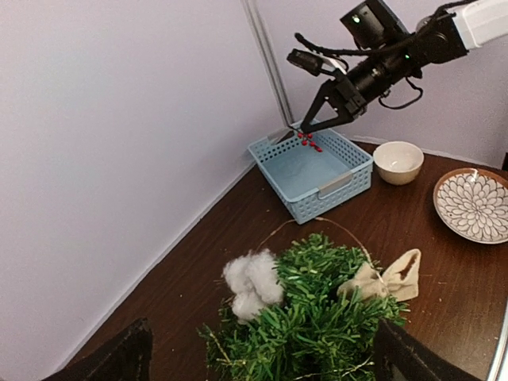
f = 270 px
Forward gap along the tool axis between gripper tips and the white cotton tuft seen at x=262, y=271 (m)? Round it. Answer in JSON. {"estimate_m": 0.10}
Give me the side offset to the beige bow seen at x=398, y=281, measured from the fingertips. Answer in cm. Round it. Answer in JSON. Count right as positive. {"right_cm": 12}
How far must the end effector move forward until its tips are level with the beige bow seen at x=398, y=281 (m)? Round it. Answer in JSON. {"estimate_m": 0.10}
